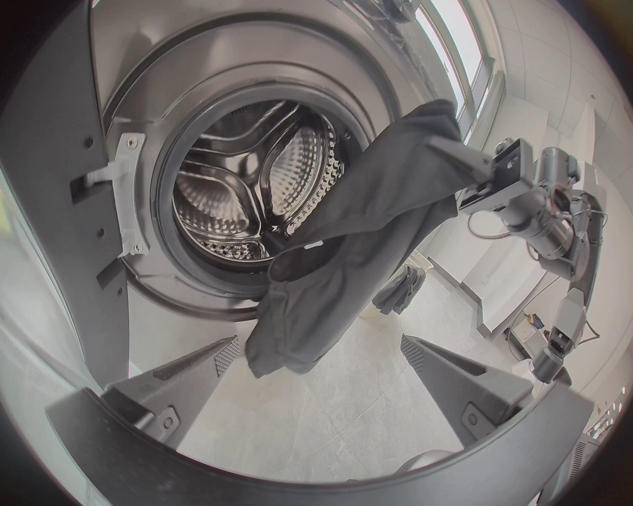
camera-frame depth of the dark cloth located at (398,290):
24.4 inches
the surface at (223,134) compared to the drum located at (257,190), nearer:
the surface at (223,134)
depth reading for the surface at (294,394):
16.2 inches
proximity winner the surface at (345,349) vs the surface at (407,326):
the surface at (345,349)
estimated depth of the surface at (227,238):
19.9 inches
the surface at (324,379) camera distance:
18.9 inches
